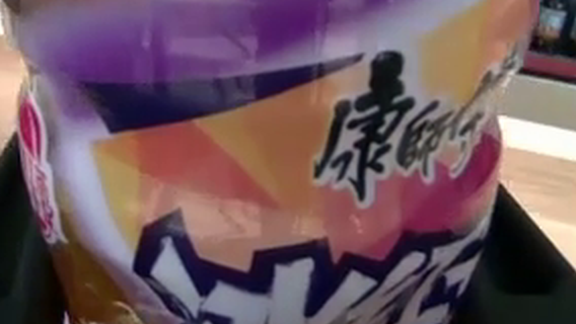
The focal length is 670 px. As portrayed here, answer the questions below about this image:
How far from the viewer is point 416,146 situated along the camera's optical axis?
7.0cm

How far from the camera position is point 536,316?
0.083 metres

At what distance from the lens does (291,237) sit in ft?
0.229

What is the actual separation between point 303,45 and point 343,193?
1.6 cm

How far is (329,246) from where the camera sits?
0.071m

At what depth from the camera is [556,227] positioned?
0.493 m

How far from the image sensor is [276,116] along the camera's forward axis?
0.063 m

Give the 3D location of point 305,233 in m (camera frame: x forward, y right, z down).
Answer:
(0.070, 0.002, 0.007)

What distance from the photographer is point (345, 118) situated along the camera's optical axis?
6.5 centimetres

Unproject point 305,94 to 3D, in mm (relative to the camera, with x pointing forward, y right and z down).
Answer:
(63, 1, -6)

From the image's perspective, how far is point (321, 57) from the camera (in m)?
0.061

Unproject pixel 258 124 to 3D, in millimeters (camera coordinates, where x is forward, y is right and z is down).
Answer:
(64, -3, -4)

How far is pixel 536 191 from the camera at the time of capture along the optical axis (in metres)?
0.488
